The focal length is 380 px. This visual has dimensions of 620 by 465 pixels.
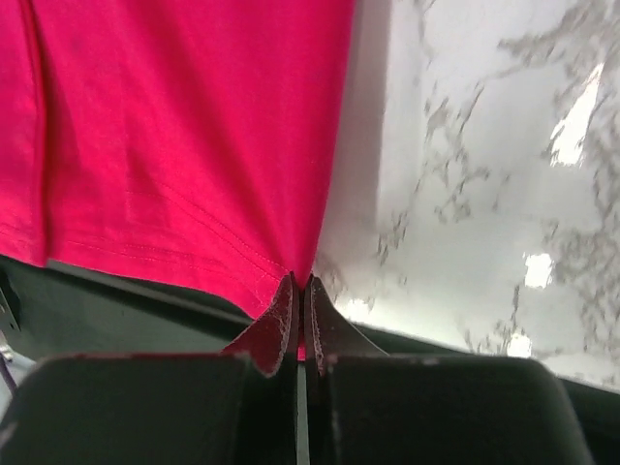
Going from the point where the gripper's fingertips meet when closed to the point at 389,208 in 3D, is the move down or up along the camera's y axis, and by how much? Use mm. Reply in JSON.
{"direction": "up", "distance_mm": 30}

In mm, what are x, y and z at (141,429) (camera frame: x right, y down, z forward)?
(-14, 16, 31)

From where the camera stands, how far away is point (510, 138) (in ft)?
0.379

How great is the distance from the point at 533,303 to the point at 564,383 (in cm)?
3.6

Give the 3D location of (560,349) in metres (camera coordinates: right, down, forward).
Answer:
(0.091, 0.042, 0.135)

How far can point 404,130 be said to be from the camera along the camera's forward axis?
0.129 meters

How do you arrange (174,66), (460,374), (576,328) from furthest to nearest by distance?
1. (174,66)
2. (576,328)
3. (460,374)

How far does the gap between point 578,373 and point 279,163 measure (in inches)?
5.28

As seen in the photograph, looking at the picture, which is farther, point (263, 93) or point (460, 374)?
point (263, 93)

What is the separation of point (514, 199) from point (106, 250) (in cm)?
20.5

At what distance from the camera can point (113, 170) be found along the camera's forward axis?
19.4cm

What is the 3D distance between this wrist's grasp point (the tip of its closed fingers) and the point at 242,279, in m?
0.039

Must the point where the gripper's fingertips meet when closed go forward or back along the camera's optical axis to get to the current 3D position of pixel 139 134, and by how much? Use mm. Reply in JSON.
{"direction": "forward", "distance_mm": 29}

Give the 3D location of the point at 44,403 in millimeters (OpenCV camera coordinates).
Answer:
(-22, 14, 32)

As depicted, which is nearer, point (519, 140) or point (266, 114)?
point (519, 140)

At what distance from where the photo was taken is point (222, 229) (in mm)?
169

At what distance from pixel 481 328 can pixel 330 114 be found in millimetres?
100

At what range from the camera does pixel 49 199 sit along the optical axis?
21.9 centimetres

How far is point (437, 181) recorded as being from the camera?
0.131m

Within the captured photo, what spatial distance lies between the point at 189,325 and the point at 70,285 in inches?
4.71

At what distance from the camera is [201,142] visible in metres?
0.158

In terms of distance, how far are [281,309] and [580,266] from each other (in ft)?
0.320

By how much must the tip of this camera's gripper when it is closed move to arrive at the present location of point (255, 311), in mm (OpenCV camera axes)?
(-23, 16, 32)

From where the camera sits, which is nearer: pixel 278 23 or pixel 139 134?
pixel 278 23

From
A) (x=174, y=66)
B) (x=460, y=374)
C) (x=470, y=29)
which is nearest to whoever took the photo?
(x=460, y=374)

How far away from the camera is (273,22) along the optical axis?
127mm

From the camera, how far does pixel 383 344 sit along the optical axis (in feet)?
0.565
